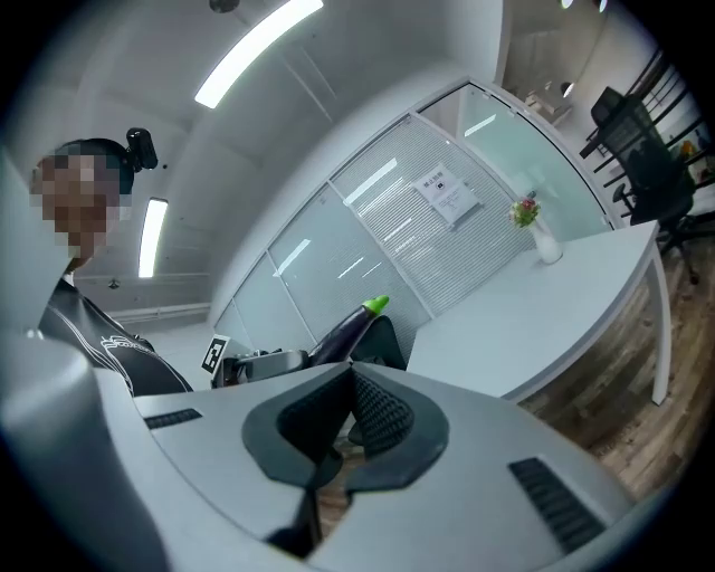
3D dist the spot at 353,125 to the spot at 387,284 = 1.80 metres
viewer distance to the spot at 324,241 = 1.65 metres
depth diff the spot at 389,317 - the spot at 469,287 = 0.26 metres
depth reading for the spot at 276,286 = 1.93 metres
